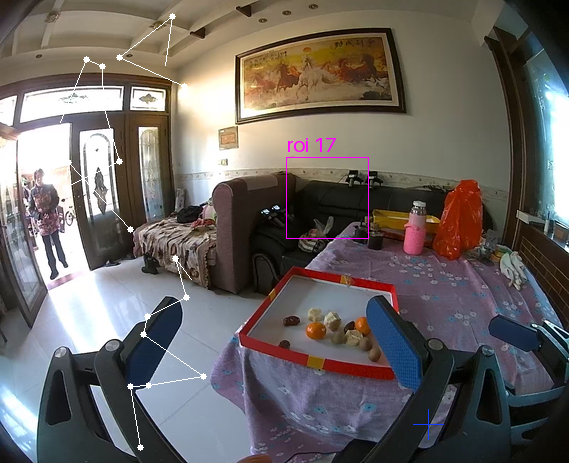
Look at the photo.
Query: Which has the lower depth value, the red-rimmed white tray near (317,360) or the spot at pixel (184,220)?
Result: The red-rimmed white tray near (317,360).
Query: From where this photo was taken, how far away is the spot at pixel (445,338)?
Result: Approximately 0.29 m.
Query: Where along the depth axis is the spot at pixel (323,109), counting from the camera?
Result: Approximately 1.92 m.
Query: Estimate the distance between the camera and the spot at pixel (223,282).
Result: Approximately 1.78 m.
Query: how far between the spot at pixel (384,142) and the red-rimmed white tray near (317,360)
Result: Approximately 2.04 m.
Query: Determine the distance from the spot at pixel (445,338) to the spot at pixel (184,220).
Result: Approximately 2.70 m.
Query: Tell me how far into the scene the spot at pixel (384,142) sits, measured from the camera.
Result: Approximately 1.74 m.
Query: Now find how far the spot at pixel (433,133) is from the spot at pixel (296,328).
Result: Approximately 2.11 m.
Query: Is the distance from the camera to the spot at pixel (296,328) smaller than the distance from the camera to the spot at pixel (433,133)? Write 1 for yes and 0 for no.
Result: 1
